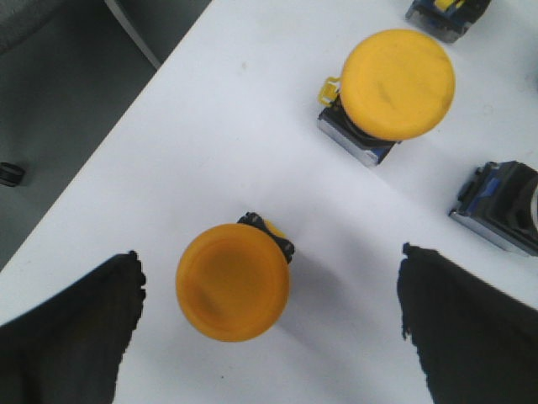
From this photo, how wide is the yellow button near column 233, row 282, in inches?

1.5

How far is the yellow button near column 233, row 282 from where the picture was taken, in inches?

5.3

